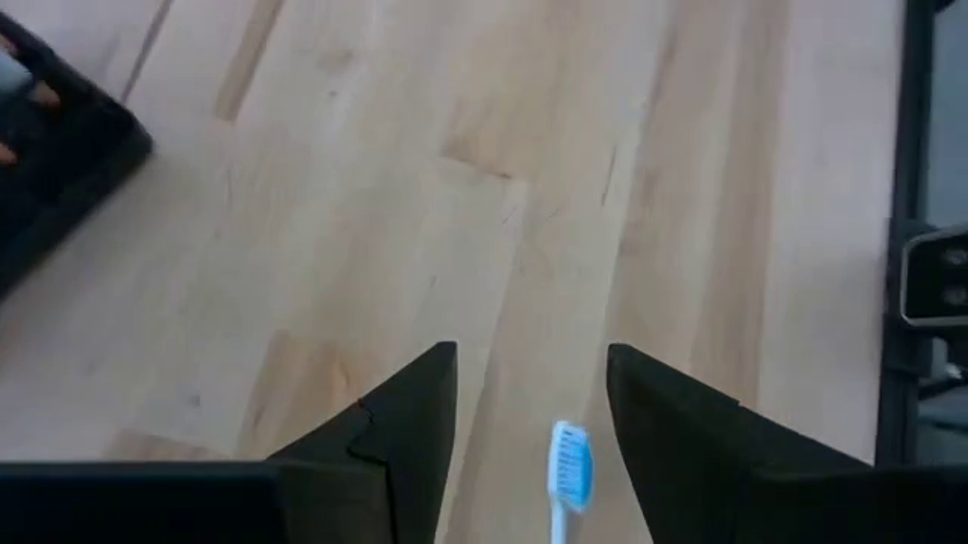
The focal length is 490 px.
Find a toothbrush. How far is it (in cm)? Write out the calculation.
Location: (569, 455)
Edges: (548, 482), (592, 482)
Apparent size = 592 - 548 = 44 px
Real size ≈ 1.7 cm
Distance = focal length × real size / apparent size = 490 × 1.7 / 44 = 18.9 cm
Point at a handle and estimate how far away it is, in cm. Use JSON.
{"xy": [560, 516], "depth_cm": 19.6}
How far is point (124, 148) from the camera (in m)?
0.184
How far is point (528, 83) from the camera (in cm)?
23.4
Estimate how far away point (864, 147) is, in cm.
25.8
